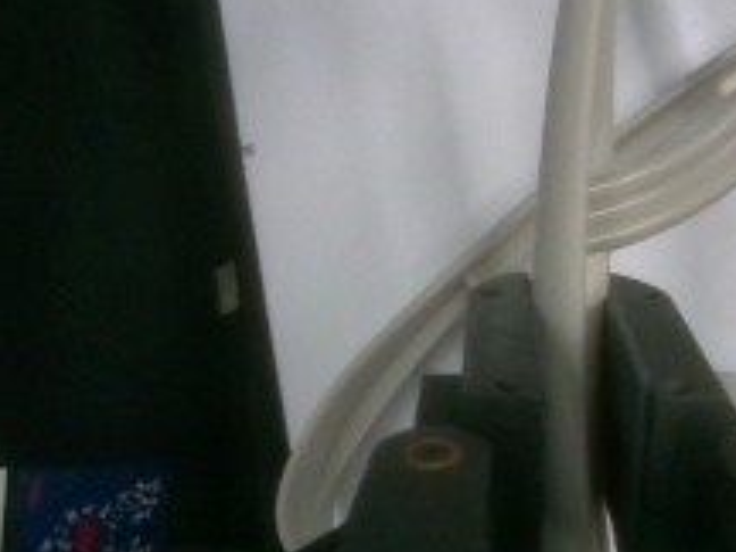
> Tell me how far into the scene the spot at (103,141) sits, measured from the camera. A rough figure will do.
Roughly 0.26 m from the viewpoint.
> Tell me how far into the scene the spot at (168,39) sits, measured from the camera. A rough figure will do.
Roughly 0.27 m from the viewpoint.
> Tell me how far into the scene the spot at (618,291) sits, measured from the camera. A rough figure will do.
Roughly 0.10 m from the viewpoint.
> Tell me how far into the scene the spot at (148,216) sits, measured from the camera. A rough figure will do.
Roughly 0.27 m from the viewpoint.
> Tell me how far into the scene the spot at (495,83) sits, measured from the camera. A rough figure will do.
Roughly 0.19 m from the viewpoint.
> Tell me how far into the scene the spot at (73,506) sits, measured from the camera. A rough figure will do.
Roughly 0.25 m from the viewpoint.
